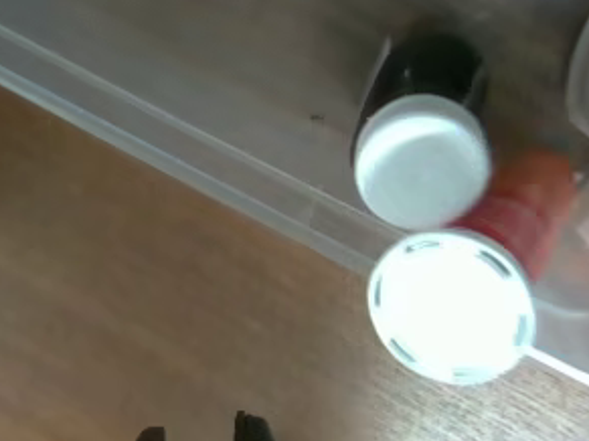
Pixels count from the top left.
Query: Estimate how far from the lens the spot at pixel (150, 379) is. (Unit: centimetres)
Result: 32.9 centimetres
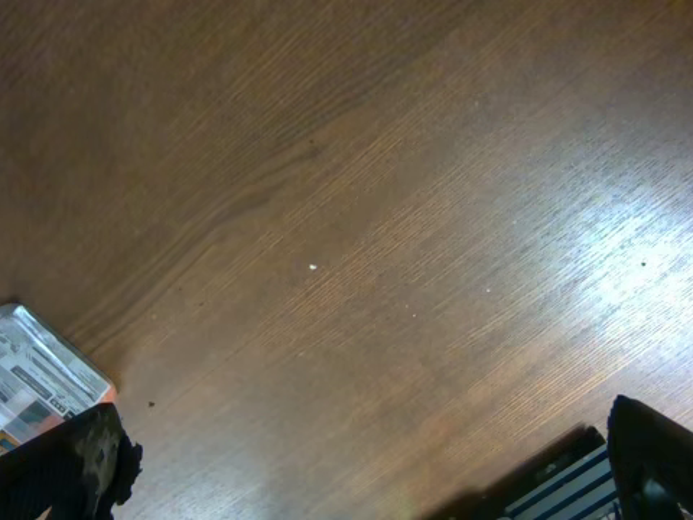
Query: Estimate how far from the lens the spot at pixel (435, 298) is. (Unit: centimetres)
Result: 36.0 centimetres
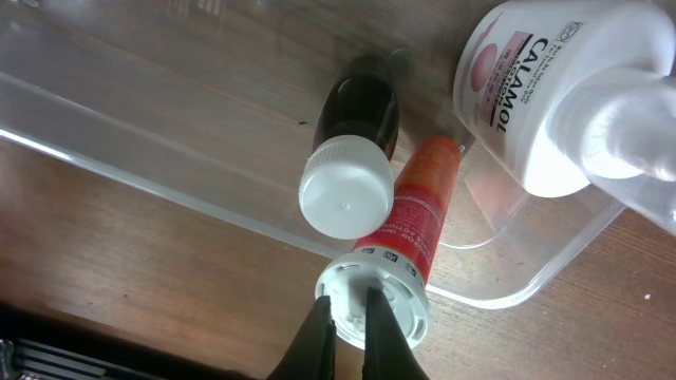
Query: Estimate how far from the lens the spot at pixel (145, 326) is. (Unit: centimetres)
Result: 32.4 centimetres
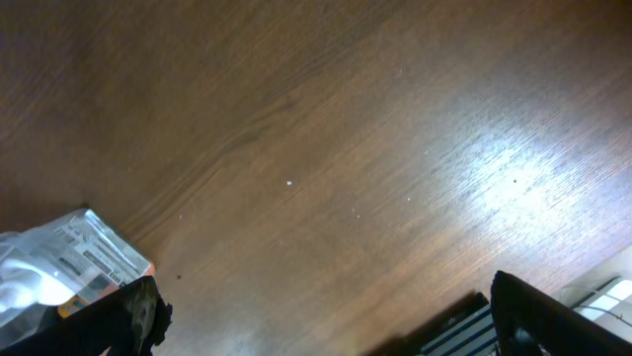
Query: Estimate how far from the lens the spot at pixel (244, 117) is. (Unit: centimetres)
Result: 33.4 centimetres
